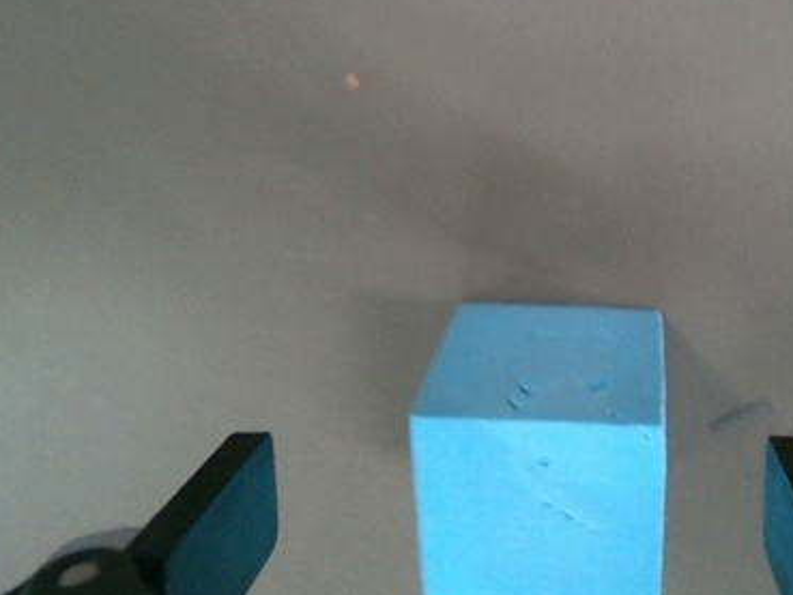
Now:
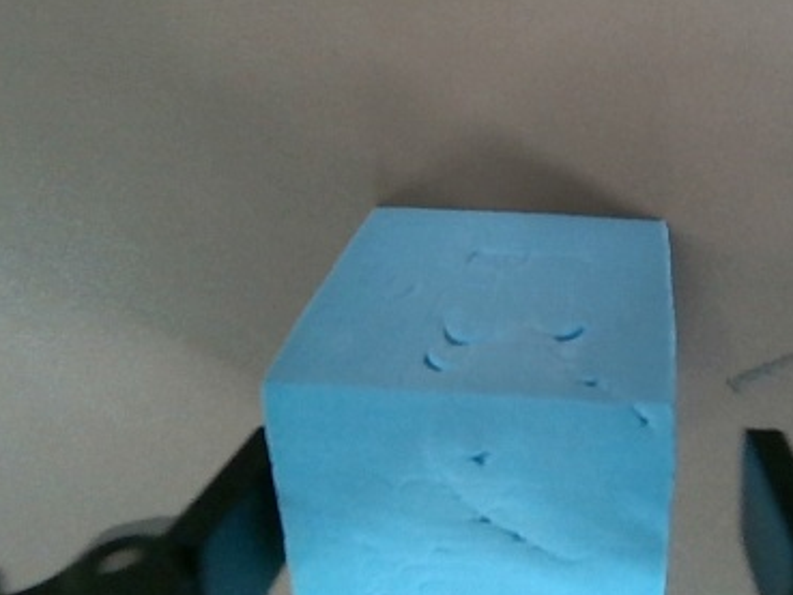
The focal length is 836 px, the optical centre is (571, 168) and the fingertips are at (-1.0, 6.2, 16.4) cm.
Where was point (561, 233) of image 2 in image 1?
[590, 319]
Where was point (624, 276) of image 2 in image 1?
[632, 347]
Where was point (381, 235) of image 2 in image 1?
[470, 323]
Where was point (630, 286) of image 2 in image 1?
[637, 353]
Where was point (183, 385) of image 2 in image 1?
[318, 434]
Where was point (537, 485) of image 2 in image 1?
[581, 481]
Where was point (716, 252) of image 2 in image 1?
[695, 331]
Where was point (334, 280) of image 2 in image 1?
[444, 356]
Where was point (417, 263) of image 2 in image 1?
[496, 340]
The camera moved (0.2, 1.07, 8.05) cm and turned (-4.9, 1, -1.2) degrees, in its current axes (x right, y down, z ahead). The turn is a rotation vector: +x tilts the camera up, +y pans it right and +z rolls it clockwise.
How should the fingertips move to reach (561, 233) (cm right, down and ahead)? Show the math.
Same point in image 1: (590, 319)
Lens distortion: small, but the shift is too small to rely on once the turn is undone
Estimated depth ≈ 16.3 cm
Right of the camera = (x - centre x) · depth / focal length = (561 - 571) · 16.3 / 836 = -0.2 cm
Down from the camera = (y - centre y) · depth / focal length = (233 - 168) · 16.3 / 836 = 1.3 cm
Offset = (right, down, depth) - fingertips = (-0.2, 1.3, 16.3) - (-1.0, 6.2, 16.4) = (0.8, -4.9, -0.1) cm
Would the fingertips close on that exact spot? no
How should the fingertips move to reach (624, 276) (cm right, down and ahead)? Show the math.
Same point in image 1: (632, 347)
Lens distortion: small, but the shift is too small to rely on once the turn is undone
Estimated depth ≈ 14.8 cm
Right of the camera = (x - centre x) · depth / focal length = (624 - 571) · 14.8 / 836 = 0.9 cm
Down from the camera = (y - centre y) · depth / focal length = (276 - 168) · 14.8 / 836 = 1.9 cm
Offset = (right, down, depth) - fingertips = (0.9, 1.9, 14.8) - (-1.0, 6.2, 16.4) = (1.9, -4.3, -1.6) cm
Would the fingertips close on that exact spot? no
